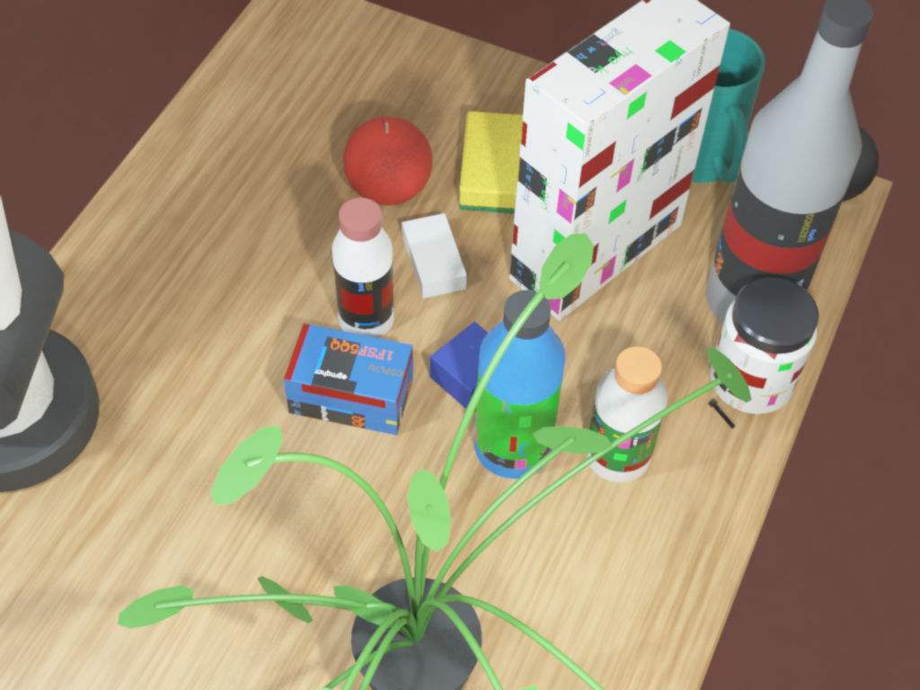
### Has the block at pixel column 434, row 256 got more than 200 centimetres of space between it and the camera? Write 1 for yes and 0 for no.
0

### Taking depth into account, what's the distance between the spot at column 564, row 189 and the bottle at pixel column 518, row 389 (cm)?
15.5 centimetres

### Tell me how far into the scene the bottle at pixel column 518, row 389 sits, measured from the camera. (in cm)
91.6 centimetres

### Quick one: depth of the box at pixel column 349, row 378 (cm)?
100.4 centimetres

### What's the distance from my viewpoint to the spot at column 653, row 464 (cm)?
102.6 centimetres

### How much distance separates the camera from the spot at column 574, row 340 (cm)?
108.6 centimetres

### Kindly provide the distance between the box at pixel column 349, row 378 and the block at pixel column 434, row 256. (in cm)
15.0 centimetres

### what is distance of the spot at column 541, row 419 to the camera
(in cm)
95.3 centimetres

